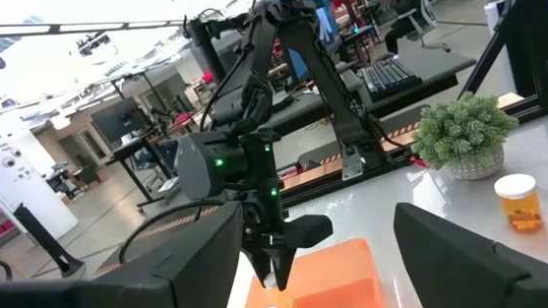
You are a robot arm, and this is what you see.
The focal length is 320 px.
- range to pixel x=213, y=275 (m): 0.08
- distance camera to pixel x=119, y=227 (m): 4.20
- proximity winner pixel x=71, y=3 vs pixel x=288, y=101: pixel x=288, y=101
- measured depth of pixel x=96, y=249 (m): 3.90
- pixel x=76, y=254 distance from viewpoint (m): 4.14
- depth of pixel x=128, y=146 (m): 3.99
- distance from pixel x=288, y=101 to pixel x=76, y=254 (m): 4.21
